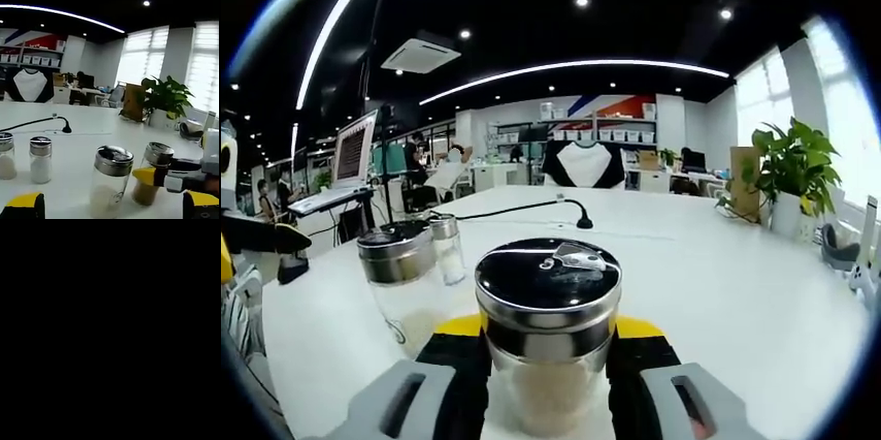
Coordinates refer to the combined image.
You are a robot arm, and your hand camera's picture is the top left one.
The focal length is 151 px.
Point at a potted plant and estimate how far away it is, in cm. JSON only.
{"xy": [167, 98], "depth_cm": 90.0}
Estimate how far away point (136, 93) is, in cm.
101.0
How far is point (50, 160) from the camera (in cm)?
27.2
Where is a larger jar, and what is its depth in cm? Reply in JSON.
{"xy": [110, 182], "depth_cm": 19.4}
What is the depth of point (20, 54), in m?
3.536
